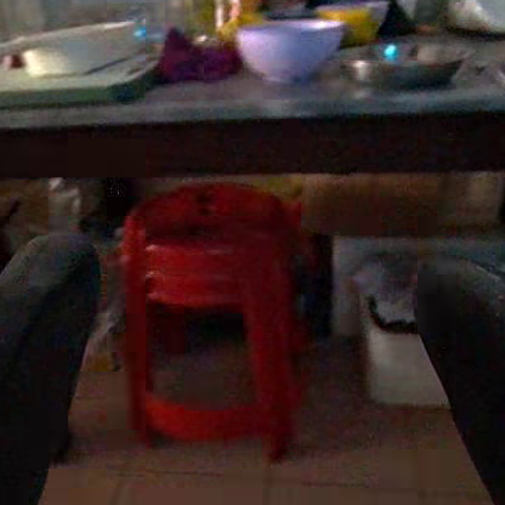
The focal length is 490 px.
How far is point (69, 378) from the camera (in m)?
0.083
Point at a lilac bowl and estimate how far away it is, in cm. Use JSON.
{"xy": [284, 52], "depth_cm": 58.2}
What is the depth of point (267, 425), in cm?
92.5
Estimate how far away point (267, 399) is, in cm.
89.5
